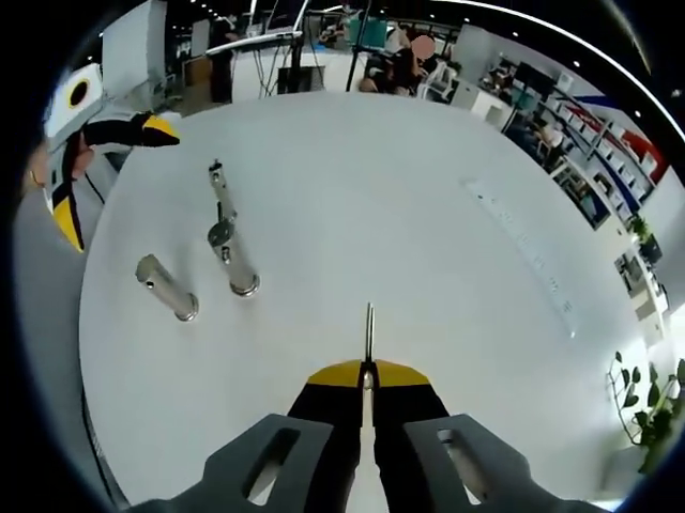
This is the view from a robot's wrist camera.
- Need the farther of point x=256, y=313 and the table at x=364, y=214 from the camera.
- The table at x=364, y=214 sits farther back.
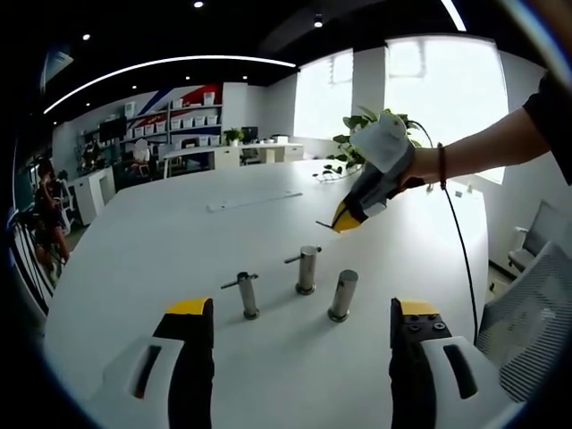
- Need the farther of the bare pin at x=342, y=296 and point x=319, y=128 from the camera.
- Point x=319, y=128 sits farther back.
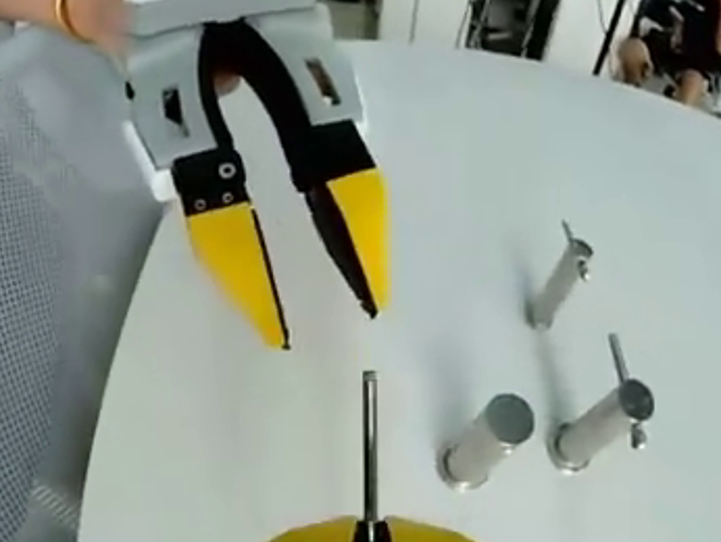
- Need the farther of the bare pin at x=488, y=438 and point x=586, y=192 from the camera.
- Point x=586, y=192 sits farther back.
